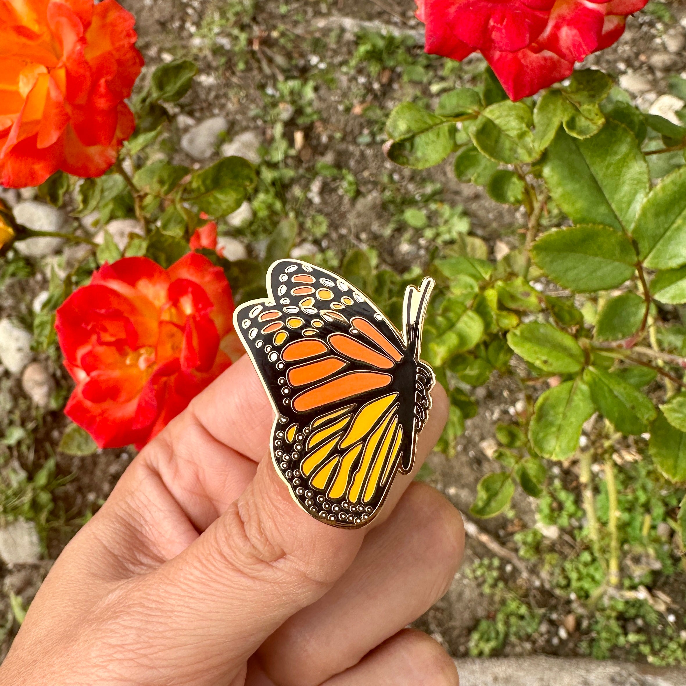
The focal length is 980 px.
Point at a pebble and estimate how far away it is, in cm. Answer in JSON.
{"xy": [38, 223], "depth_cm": 64.9}
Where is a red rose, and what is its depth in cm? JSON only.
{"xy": [144, 343], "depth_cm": 39.4}
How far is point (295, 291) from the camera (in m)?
0.316
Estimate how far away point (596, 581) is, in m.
0.563
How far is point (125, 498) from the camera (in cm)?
40.3
